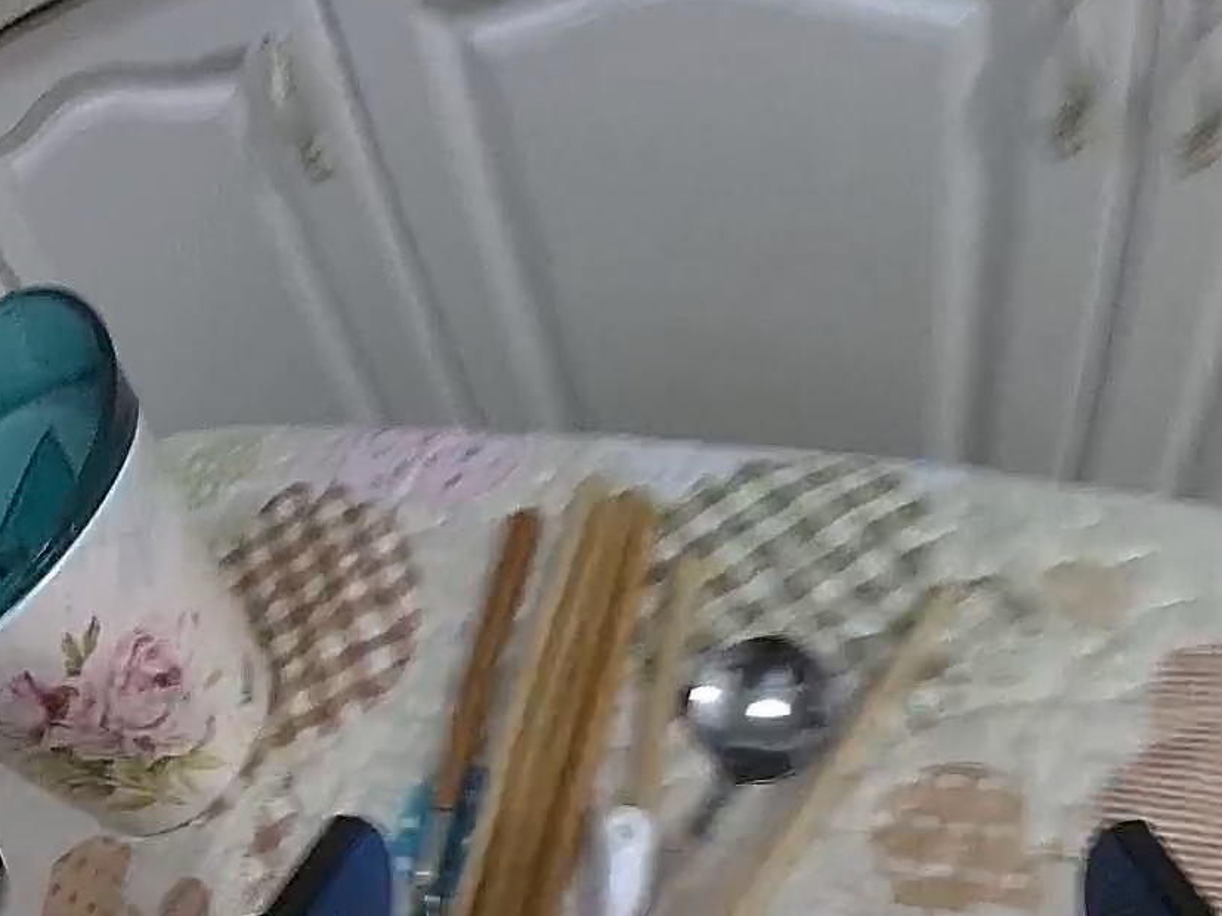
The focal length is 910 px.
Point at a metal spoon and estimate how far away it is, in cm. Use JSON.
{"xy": [757, 696], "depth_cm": 24.5}
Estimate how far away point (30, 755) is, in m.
0.199
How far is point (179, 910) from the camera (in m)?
0.236
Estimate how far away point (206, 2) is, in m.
0.406
